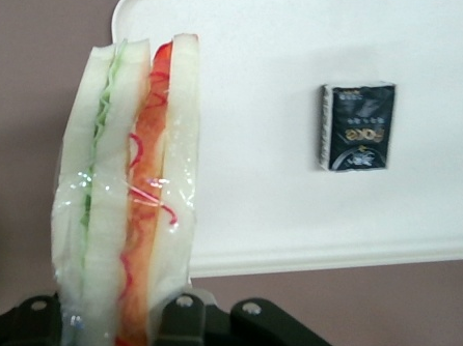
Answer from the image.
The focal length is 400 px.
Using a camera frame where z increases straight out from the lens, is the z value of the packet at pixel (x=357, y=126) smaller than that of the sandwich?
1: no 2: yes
1: no
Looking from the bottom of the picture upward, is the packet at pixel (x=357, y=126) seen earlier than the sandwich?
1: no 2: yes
1: no
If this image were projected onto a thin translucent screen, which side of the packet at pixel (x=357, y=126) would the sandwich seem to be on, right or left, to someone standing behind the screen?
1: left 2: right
2: right
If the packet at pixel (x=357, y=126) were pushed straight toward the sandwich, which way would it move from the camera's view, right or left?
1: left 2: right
1: left
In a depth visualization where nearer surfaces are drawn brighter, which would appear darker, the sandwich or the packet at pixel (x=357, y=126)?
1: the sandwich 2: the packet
2: the packet
